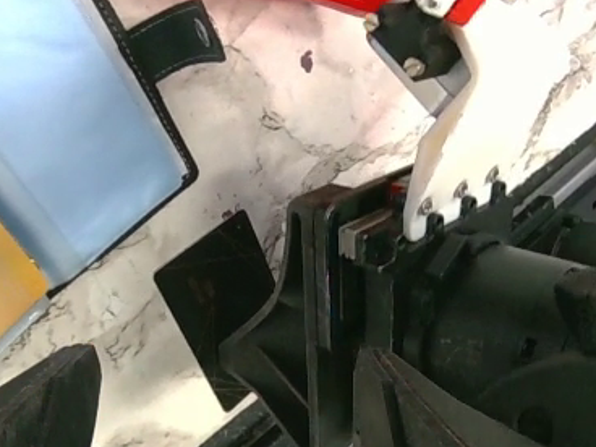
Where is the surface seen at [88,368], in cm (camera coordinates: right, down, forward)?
(-4.7, 3.2, 13.6)

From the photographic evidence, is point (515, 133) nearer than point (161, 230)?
Yes

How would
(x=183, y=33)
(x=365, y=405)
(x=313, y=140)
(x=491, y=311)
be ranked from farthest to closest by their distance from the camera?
(x=313, y=140) > (x=183, y=33) > (x=491, y=311) > (x=365, y=405)

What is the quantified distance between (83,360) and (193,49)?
0.447 ft

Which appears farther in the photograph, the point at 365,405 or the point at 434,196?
the point at 434,196

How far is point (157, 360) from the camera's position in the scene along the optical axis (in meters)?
0.269

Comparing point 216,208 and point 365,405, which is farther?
point 216,208

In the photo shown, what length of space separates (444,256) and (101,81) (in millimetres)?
132

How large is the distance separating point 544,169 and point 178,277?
301 millimetres

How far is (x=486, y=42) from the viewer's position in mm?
180

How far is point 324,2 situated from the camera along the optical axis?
263mm

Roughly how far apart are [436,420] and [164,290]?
0.611 feet

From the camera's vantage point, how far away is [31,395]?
0.103 metres

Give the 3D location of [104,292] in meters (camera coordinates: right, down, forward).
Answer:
(-0.077, 0.027, 0.247)

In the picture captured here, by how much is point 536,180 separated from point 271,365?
11.24 inches

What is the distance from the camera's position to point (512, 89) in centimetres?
19.4

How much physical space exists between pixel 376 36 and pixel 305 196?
0.052 meters

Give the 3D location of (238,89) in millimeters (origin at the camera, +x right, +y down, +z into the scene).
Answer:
(-26, -56, 275)

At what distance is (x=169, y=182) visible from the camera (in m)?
0.249

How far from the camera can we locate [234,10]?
0.267 m

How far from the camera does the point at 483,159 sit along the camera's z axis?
0.203m

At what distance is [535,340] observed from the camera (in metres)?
0.172

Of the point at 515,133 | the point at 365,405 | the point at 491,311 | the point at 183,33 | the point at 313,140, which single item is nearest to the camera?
the point at 365,405
